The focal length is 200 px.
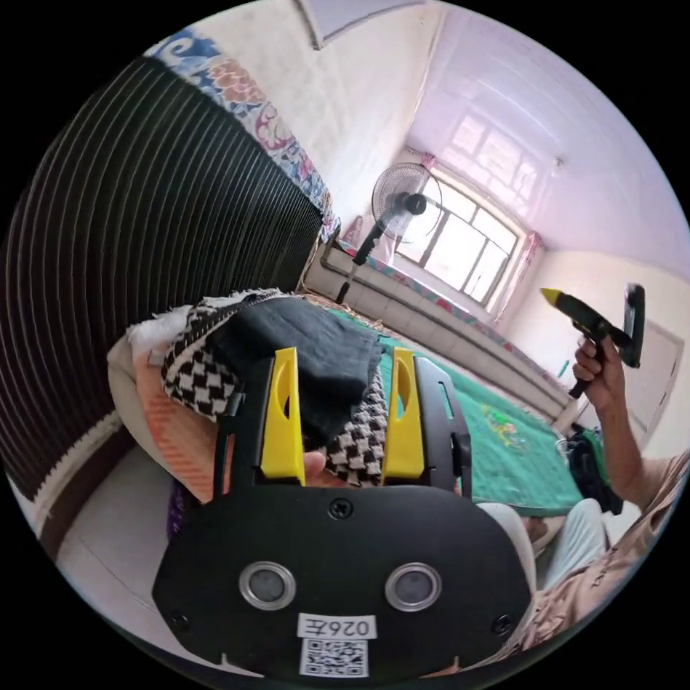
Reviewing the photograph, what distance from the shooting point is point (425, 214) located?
1.333 metres

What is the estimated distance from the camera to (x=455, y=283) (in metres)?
3.694

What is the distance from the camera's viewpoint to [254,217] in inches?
26.31

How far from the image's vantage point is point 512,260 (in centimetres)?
335.1

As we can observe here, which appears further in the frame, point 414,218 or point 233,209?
point 414,218

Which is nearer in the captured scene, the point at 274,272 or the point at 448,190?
the point at 274,272

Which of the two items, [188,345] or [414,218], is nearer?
[188,345]

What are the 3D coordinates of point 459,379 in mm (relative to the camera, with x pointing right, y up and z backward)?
(718, -214, -1157)

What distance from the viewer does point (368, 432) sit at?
38.0cm

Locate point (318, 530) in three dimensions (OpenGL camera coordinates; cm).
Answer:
(-0.7, -4.8, -4.0)

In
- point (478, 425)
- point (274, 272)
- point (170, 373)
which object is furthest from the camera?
point (274, 272)

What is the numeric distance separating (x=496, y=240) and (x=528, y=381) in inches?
118.51

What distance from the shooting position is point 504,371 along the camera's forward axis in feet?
7.108

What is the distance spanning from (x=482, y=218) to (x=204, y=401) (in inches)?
197.75

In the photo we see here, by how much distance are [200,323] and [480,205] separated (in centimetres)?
502.5

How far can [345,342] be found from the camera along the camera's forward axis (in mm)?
496

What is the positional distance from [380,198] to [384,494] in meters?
1.682

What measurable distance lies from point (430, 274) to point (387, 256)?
1.304 m

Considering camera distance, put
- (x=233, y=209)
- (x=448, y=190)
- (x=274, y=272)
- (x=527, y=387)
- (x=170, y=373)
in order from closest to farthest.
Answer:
1. (x=170, y=373)
2. (x=233, y=209)
3. (x=274, y=272)
4. (x=527, y=387)
5. (x=448, y=190)

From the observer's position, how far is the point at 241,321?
32.8 centimetres

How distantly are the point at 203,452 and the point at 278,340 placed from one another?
8.48 inches

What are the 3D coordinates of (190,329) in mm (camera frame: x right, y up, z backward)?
(-300, 32, -330)

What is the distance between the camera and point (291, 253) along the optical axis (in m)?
1.149
